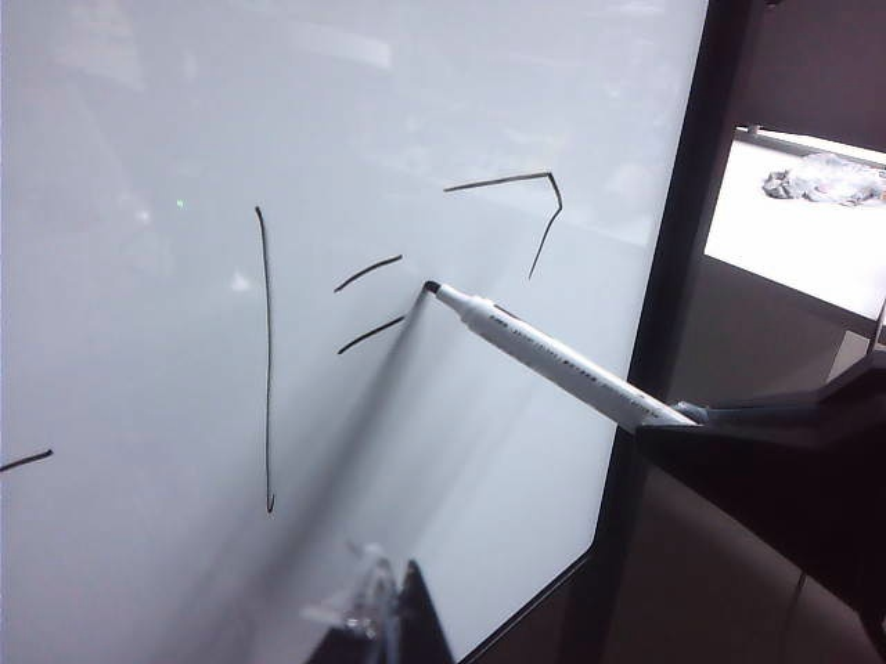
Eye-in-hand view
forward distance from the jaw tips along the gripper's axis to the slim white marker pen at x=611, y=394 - 12.9 centimetres
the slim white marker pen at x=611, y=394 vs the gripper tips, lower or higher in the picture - Higher
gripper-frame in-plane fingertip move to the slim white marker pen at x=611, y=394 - Right: 6.6 centimetres / down: 5.3 centimetres
